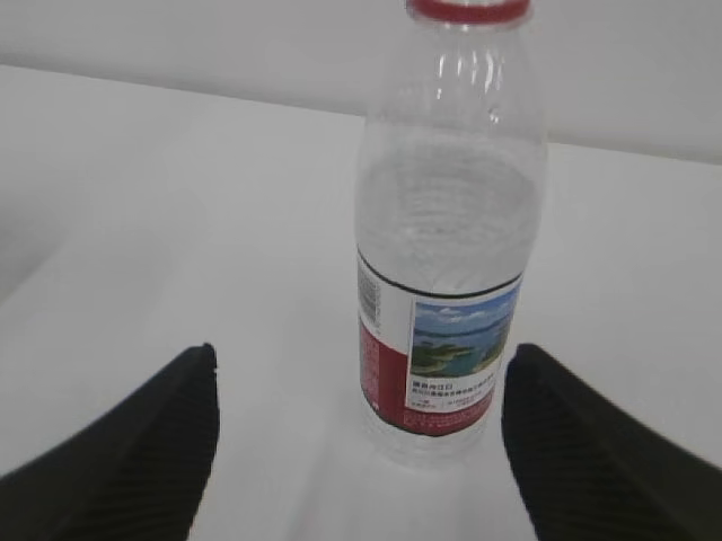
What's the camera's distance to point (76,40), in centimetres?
57.8 centimetres.
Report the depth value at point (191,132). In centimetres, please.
49.8 centimetres.
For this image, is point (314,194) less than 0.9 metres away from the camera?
Yes.
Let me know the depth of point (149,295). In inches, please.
13.9 inches.
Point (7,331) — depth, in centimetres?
33.2 centimetres.
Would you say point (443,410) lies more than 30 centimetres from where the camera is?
No.
